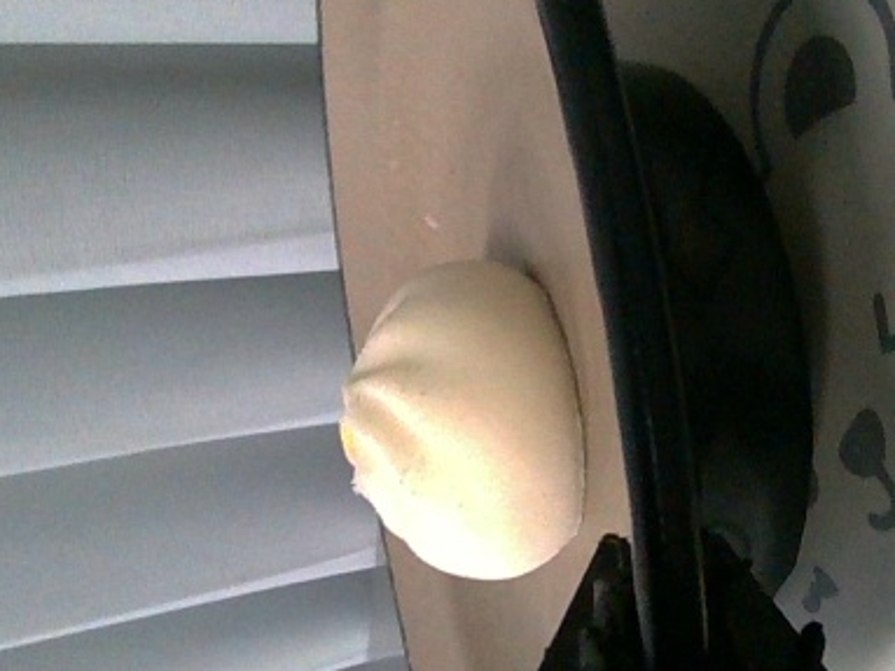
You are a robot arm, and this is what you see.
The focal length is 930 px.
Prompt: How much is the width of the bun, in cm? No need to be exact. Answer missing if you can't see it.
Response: 4

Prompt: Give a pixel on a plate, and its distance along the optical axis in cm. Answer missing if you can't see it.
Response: (417, 82), 20 centimeters

